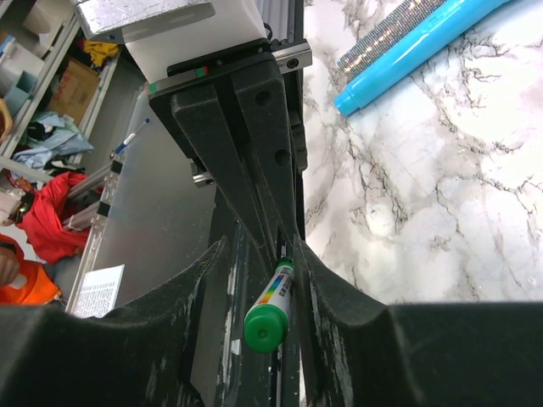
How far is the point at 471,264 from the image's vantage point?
0.834ft

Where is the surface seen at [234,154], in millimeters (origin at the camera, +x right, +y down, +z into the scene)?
(-19, -25, 162)

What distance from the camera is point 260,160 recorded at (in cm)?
16.6

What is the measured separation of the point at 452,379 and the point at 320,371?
2.20 inches

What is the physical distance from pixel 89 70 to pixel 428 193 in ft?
8.399

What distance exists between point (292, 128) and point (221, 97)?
0.053m

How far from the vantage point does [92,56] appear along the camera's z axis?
2.311 metres

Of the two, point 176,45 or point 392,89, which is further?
point 392,89

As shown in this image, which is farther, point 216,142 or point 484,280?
point 484,280

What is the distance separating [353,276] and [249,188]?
0.183 meters

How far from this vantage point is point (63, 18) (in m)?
2.182

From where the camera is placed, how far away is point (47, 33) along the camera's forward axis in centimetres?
215.0

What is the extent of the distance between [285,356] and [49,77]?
2352mm

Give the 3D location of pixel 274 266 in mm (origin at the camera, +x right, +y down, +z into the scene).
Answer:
(0, 34, 186)

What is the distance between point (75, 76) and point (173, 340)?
2.600m

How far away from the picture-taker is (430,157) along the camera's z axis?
310mm

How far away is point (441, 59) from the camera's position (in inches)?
13.50

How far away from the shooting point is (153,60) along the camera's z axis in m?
0.146

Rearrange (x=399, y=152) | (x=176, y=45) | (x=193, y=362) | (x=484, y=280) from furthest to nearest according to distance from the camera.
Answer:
(x=399, y=152)
(x=484, y=280)
(x=176, y=45)
(x=193, y=362)

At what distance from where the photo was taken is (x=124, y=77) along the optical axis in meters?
2.441

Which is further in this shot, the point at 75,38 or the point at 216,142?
the point at 75,38

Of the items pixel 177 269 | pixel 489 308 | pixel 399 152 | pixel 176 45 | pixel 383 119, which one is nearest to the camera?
pixel 489 308

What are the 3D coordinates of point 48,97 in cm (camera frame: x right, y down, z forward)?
(-138.7, -66.2, 202.9)
